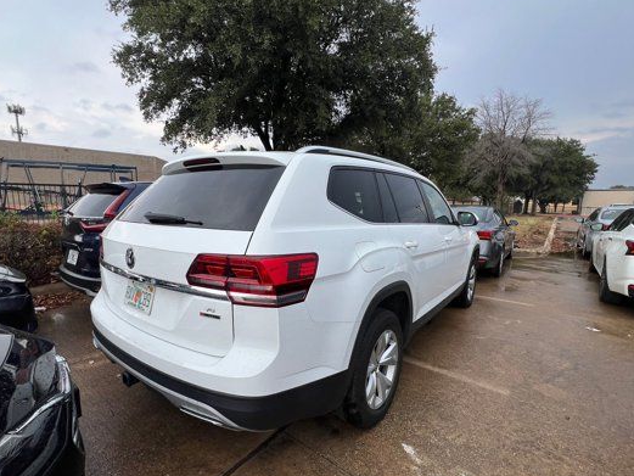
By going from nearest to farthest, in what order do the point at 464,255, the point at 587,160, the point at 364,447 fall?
the point at 364,447, the point at 464,255, the point at 587,160

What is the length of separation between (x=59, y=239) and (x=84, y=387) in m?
3.47

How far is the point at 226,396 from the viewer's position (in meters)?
1.77

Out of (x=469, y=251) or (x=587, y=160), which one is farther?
(x=587, y=160)

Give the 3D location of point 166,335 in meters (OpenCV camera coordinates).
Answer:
(-0.84, 0.54, 2.06)

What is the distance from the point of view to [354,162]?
269 cm

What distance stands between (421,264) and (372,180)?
92 centimetres

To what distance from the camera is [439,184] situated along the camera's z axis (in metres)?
31.1

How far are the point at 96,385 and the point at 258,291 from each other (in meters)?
2.30

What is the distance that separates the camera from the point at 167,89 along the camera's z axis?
12.3m

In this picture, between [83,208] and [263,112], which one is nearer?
[83,208]

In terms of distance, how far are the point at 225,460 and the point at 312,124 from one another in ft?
40.1

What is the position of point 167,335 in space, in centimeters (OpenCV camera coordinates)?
(-83, 54, 205)

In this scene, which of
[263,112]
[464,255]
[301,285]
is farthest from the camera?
[263,112]

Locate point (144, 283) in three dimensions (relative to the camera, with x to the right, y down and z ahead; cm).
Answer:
(-102, 27, 219)

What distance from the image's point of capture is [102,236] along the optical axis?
2.74 m

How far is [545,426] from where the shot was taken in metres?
2.78

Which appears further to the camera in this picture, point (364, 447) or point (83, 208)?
point (83, 208)

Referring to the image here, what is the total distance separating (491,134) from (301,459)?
31454mm

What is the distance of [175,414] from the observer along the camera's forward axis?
2737 millimetres

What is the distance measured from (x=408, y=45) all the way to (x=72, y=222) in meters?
11.6

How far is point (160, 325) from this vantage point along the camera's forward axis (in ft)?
6.83

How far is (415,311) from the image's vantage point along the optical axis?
10.6 ft
